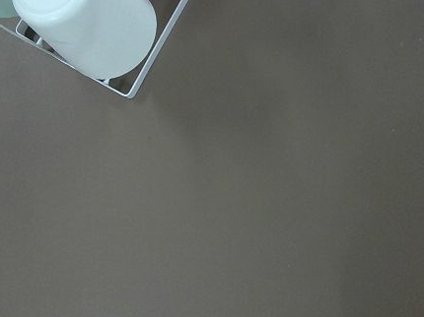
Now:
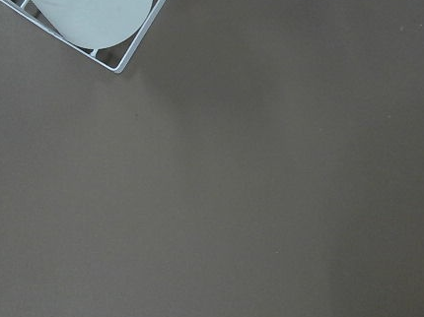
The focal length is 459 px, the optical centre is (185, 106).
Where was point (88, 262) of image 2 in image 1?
[108, 279]
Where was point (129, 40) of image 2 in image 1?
[139, 68]
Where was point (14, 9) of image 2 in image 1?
[32, 44]
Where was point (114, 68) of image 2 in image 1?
[127, 94]
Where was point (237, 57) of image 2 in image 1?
[242, 78]
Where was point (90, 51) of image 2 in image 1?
[102, 80]
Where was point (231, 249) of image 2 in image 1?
[243, 264]
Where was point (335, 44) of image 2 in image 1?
[337, 62]
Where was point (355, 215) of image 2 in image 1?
[364, 228]
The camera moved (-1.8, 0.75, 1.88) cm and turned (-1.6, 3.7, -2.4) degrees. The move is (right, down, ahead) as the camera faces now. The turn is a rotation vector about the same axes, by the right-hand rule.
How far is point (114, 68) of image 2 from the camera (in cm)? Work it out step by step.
Same point in image 1: (127, 94)
Lens distortion: small
Corrected for the turn = (127, 94) rotated by (1.6, -3.7, 2.4) degrees = (97, 78)
Disparity in x = 97 - 114 = -17 px
Pixels from centre = 97 - 185 = -88 px
Depth = (focal length * move right - pixels from centre * move ahead) / disparity = (459 * (-1.8) - (-88) * 1.88) / (-17) = (-826.2 - (-165.44)) / (-17) = -660.76 / (-17) = 38.9 cm
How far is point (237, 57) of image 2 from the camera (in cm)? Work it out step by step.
Same point in image 1: (242, 78)
Lens distortion: small
Corrected for the turn = (242, 78) rotated by (1.6, -3.7, 2.4) degrees = (214, 67)
Disparity in x = 214 - 237 = -23 px
Pixels from centre = 214 - 185 = 29 px
Depth = (focal length * move right - pixels from centre * move ahead) / disparity = (459 * (-1.8) - 29 * 1.88) / (-23) = (-826.2 - 54.52) / (-23) = -880.72 / (-23) = 38.3 cm
